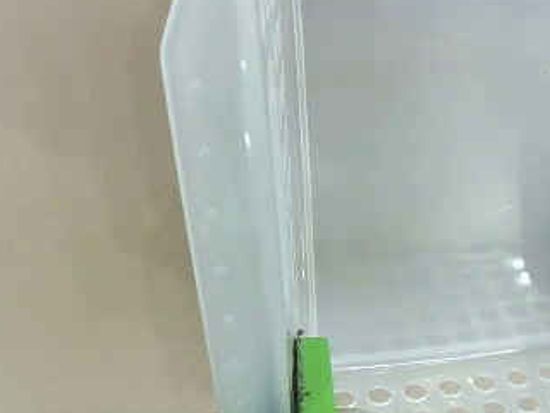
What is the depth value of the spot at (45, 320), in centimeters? 20.1 cm
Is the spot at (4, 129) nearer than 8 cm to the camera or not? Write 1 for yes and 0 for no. 0
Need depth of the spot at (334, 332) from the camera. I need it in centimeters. 20.2 cm
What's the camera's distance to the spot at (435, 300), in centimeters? 19.8 cm
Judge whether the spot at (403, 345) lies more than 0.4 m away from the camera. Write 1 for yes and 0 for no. 0
